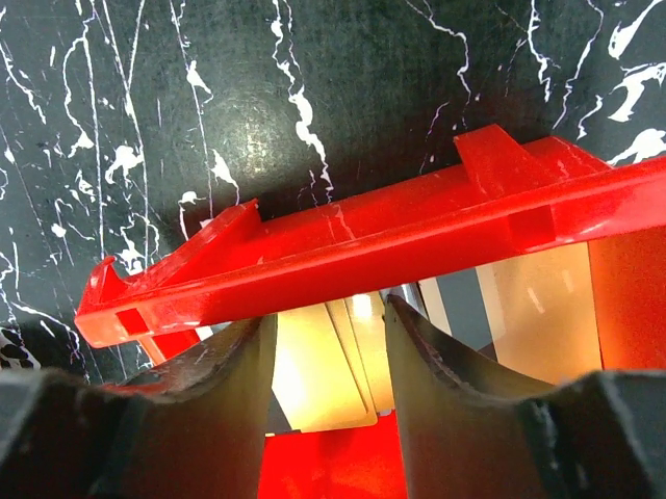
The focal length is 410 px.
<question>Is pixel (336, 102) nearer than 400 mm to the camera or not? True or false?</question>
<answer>True</answer>
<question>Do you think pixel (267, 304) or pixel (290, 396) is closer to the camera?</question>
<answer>Pixel (267, 304)</answer>
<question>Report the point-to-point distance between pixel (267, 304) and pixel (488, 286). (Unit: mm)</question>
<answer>Around 82 mm</answer>
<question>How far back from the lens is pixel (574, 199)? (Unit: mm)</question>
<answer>Around 70 mm</answer>
